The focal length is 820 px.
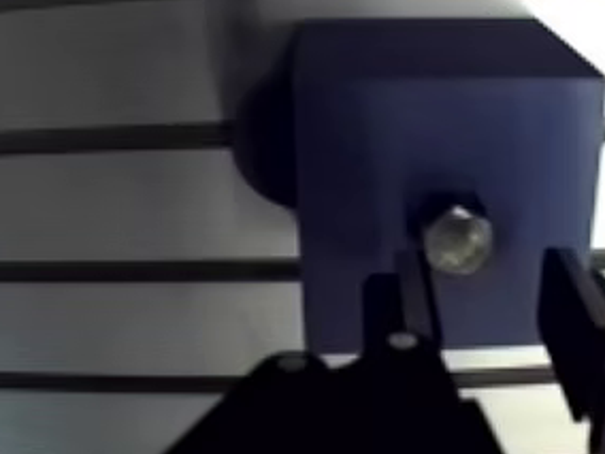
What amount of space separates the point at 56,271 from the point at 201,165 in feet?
0.236

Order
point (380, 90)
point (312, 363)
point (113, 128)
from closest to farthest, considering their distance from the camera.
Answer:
point (312, 363)
point (380, 90)
point (113, 128)

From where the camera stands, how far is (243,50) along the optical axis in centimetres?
25.0

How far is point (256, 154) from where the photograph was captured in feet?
0.838

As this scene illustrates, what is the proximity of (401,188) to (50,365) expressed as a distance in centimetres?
17.8

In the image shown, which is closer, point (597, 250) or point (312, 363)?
point (312, 363)

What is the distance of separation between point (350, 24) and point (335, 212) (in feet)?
0.225

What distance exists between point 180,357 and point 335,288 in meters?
0.117

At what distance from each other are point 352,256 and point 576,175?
2.28 inches

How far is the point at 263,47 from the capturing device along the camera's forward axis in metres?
0.249

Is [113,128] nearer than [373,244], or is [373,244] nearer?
[373,244]

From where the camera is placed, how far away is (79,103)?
0.258 m

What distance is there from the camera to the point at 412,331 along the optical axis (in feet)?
0.461

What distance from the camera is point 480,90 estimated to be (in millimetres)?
181

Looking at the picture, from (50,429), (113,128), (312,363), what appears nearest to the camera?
(312,363)

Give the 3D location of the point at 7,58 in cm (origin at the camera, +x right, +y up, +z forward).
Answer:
(-9.7, 5.4, 25.2)

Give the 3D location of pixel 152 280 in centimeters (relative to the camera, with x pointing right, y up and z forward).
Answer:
(-5.4, -1.9, 28.9)

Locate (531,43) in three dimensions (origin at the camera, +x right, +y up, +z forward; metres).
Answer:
(0.061, 0.049, 0.208)

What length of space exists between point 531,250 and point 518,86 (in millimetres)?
42

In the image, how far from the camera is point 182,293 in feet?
0.951

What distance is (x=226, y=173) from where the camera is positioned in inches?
10.59

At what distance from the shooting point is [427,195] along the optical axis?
0.192 metres

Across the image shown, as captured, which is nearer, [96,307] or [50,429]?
[96,307]
